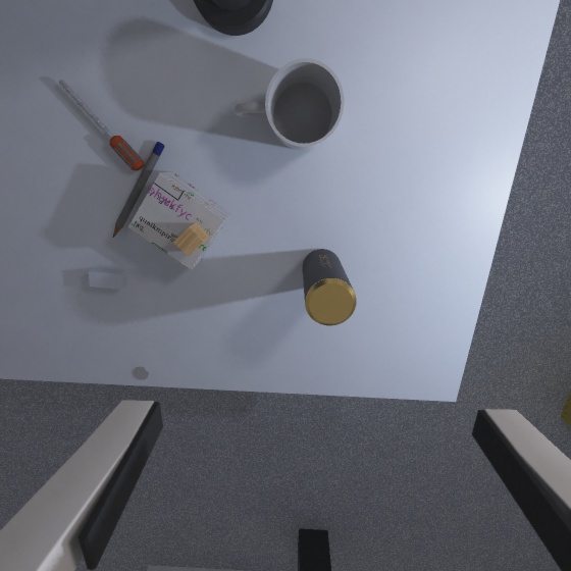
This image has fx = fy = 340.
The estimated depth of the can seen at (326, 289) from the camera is 340 millimetres.
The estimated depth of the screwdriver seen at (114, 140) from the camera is 406 millimetres.
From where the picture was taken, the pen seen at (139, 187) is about 431 millimetres away.
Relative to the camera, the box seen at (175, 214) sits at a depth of 401 millimetres.
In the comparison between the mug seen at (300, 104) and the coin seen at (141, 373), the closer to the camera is the mug.
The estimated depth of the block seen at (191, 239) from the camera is 380 millimetres.
